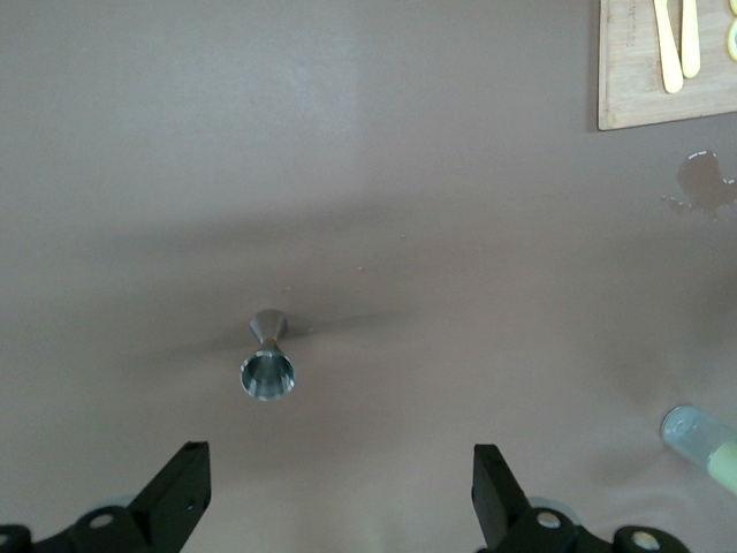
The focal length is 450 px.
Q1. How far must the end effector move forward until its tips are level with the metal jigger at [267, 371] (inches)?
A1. 9.6 inches along the approach axis.

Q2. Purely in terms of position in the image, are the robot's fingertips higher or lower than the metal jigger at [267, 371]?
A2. In the image, the robot's fingertips appear lower than the metal jigger at [267, 371].

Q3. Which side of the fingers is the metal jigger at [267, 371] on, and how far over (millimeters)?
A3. About 87 millimeters left.

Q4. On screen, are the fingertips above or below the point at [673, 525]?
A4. The fingertips appear above the point at [673, 525] in the 2D image.

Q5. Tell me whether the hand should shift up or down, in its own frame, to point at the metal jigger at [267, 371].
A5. Shift down.

